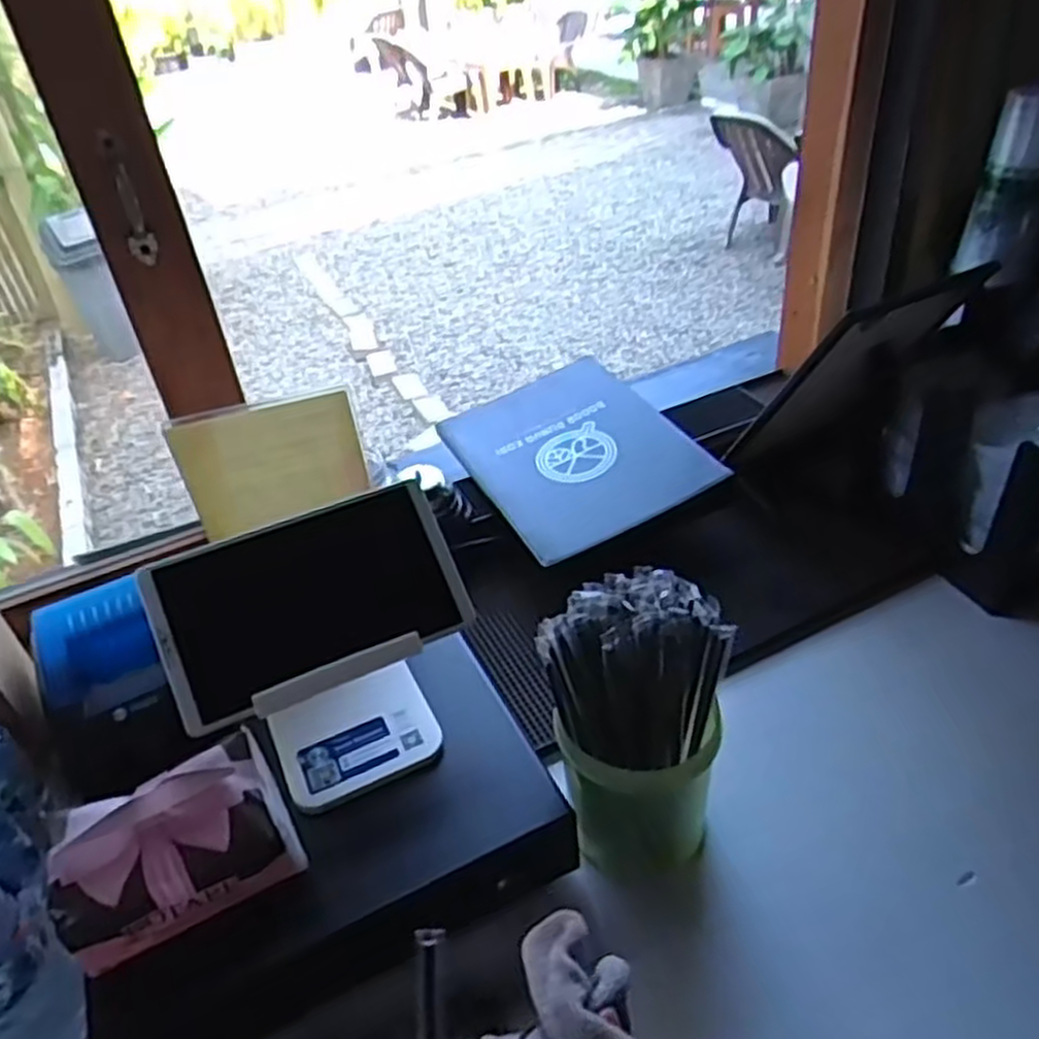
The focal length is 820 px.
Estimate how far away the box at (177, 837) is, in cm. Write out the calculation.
Edge pixels: (49, 915), (283, 797)
Actual span ≈ 17.3 cm
Span in the image = √((283 − 49)² + (915 − 797)²) = 262 px
Distance from the camera = focal length × actual span / span in the image = 820 × 17.3 / 262 = 54.1 cm
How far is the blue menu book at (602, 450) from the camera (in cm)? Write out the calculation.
Edge pixels: (438, 425), (730, 473)
Actual span ≈ 35.1 cm
Span in the image = √((730 − 438)² + (473 − 425)²) = 296 px
Distance from the camera = focal length × actual span / span in the image = 820 × 35.1 / 296 = 97.2 cm
